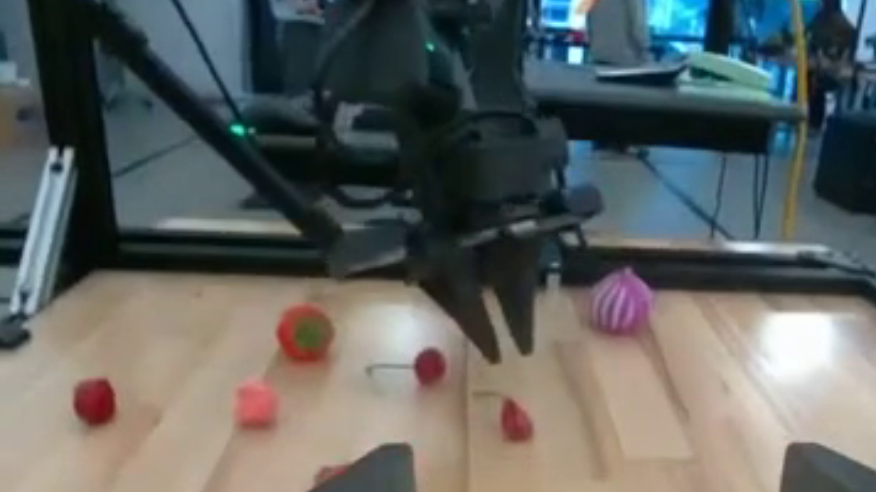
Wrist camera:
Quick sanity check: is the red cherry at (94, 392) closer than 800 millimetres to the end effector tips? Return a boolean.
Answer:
True
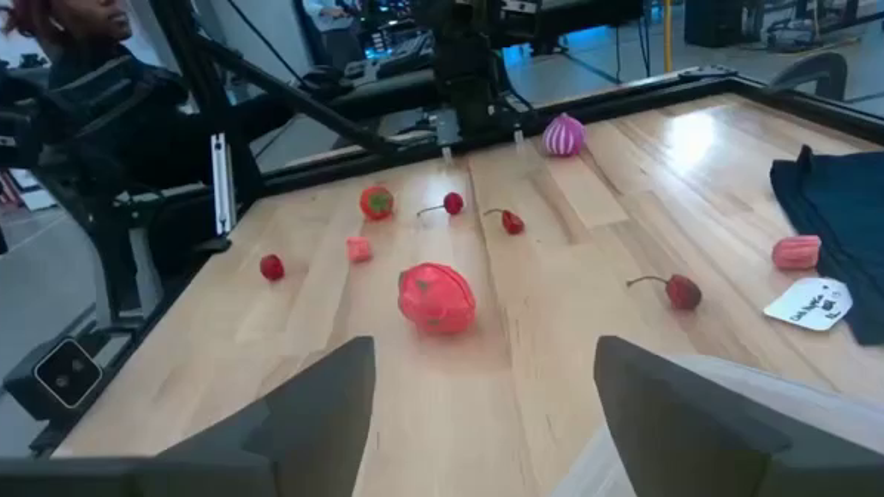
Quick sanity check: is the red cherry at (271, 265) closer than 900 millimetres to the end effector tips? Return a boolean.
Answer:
True
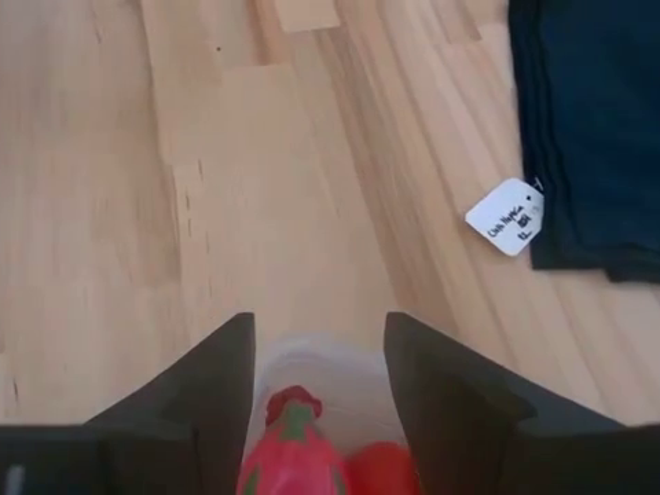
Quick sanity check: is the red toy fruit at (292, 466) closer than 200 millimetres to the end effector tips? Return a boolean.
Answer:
True
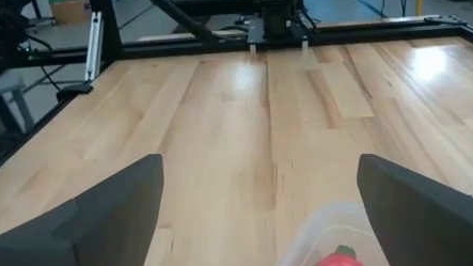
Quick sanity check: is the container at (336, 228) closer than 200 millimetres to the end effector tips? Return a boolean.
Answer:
True
